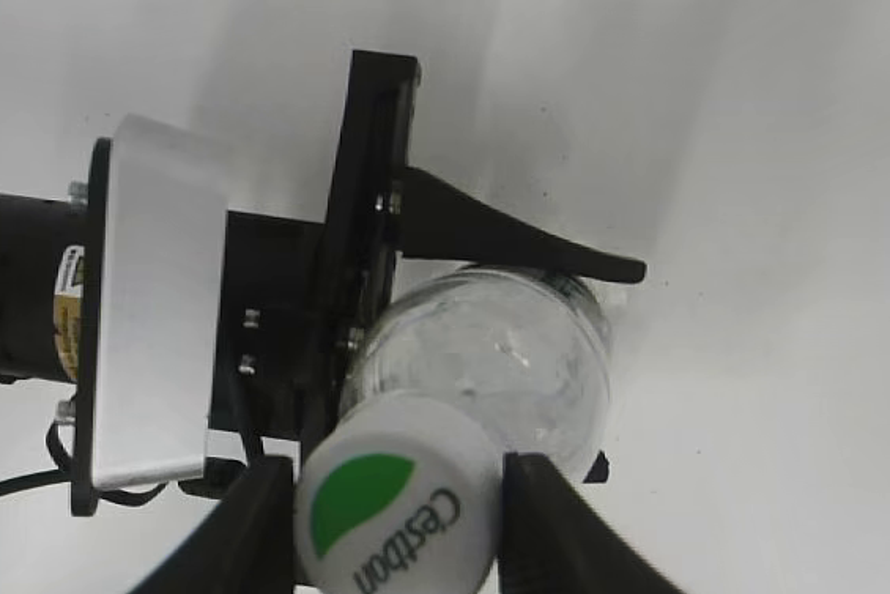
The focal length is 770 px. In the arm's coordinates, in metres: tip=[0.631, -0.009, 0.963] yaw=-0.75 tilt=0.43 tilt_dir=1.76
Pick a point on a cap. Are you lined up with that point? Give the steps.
Cap: pixel (397, 534)
Going straight down, the gripper lands at: (401, 511)
Error right in the picture ≈ 0.003 m
Error up in the picture ≈ 0.000 m
Picture right, in the arm's axes = (cos(yaw), sin(yaw)) = (cos(-0.75), sin(-0.75)) = (0.732, -0.682)
Picture up, in the arm's axes = (-sin(yaw), cos(yaw)) = (0.682, 0.732)
Move = error right × picture right + error up × picture up = 0.003 × (0.732, -0.682) + 0.000 × (0.682, 0.732) = (0.002, -0.002) m
Target = tip + move = (0.631, -0.009) + (0.002, -0.002) = (0.633, -0.011) m
Length of the move = √(0.002² + (-0.002)²) = 0.003 m
Lined up (within 0.02 m)? 0.003 < 0.02, so yes
